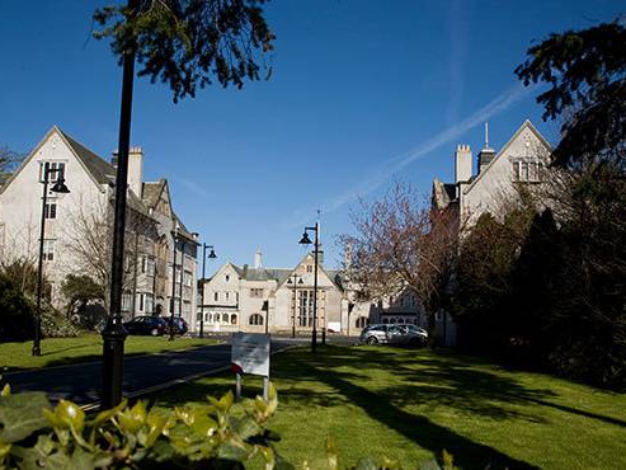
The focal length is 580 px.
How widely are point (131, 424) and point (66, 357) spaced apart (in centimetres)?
2144

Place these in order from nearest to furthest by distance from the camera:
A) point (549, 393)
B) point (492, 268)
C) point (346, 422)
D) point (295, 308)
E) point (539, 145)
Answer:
point (346, 422)
point (549, 393)
point (492, 268)
point (539, 145)
point (295, 308)

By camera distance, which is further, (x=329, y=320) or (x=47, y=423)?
(x=329, y=320)

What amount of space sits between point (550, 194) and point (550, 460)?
21049 millimetres

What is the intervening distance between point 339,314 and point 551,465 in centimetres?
7119

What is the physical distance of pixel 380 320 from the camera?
227 ft

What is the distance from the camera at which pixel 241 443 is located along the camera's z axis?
1.37 m

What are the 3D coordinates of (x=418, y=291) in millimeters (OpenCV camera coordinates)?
(6333, 3414, 35396)

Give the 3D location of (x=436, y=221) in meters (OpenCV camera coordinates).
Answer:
(7.99, -0.87, 38.29)

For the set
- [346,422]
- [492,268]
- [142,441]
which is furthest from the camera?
[492,268]

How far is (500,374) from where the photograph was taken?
20598 millimetres

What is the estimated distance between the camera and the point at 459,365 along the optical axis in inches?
946

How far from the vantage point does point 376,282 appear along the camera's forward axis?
3845cm

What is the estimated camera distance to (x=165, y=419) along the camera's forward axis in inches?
51.5

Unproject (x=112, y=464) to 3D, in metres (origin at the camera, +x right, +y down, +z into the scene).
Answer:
(-0.43, 0.50, 1.23)

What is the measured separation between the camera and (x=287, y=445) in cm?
786

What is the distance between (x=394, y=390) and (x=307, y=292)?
64370 mm

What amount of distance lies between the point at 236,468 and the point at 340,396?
11.9m

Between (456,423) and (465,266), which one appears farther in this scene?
(465,266)

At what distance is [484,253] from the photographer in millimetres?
32168

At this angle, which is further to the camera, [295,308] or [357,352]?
[295,308]

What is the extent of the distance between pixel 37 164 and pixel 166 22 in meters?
43.6

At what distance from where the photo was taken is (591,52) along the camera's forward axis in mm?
9768
